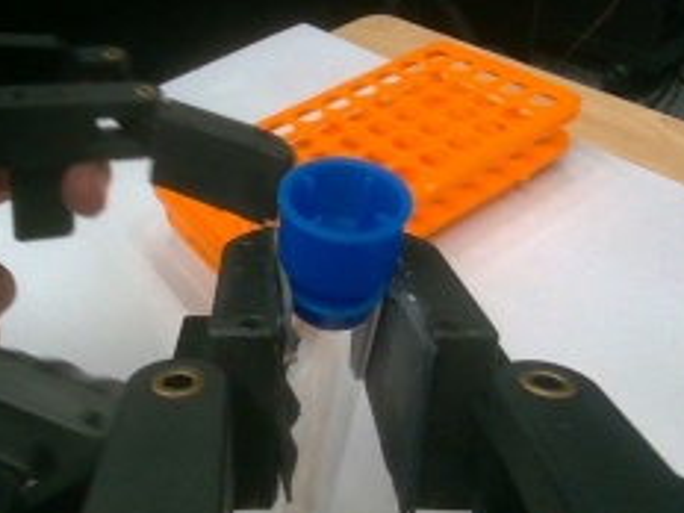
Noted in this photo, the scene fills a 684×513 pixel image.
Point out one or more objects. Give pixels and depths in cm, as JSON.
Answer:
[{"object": "blue screw cap", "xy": [343, 246], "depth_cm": 8.0}]

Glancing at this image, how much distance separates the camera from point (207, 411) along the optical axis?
2.43 inches

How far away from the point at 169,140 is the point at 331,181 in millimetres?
89

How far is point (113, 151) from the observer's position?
16.8cm

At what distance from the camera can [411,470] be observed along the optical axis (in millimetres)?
82

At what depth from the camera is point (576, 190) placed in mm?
413

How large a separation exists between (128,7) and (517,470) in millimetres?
1090

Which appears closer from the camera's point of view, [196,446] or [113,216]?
[196,446]

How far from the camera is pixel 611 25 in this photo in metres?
1.485

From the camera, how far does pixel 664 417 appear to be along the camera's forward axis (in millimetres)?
296

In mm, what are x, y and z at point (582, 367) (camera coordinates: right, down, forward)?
(111, 52, 317)

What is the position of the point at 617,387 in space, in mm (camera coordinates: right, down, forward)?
(124, 60, 309)

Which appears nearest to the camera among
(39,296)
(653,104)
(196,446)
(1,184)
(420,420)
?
(196,446)

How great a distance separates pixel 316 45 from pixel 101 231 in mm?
286

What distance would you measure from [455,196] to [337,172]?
0.302 m

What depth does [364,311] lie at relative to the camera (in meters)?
0.088

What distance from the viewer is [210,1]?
3.756 ft

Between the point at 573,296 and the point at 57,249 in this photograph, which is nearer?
the point at 573,296
